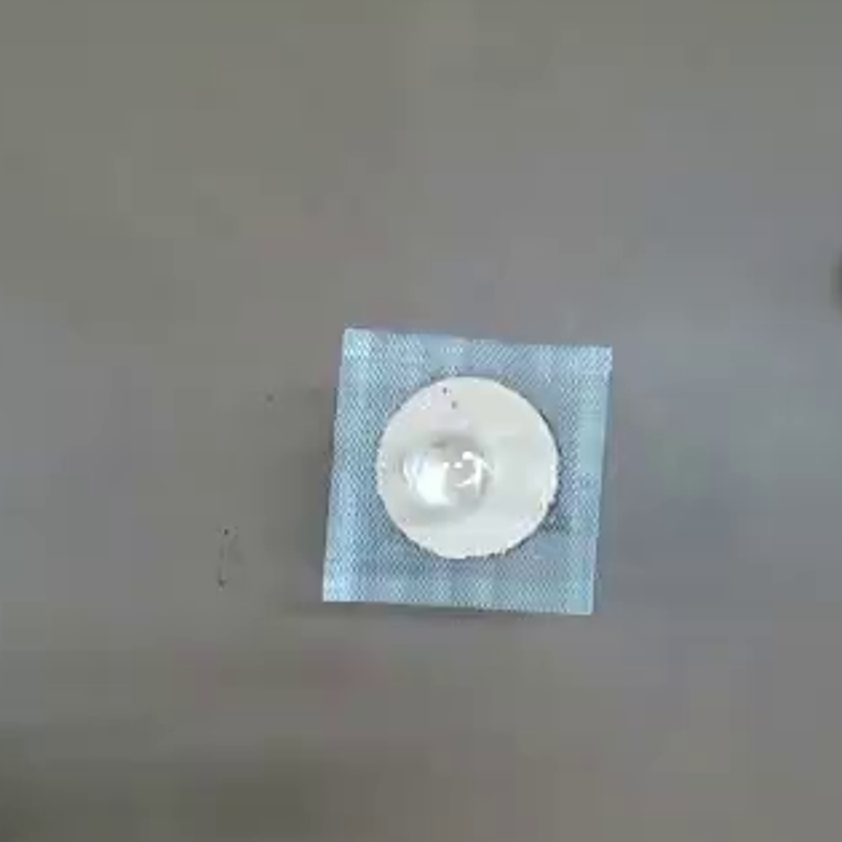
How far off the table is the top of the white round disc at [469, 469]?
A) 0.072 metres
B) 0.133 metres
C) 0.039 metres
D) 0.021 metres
B
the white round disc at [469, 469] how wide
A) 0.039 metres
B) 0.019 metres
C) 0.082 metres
C
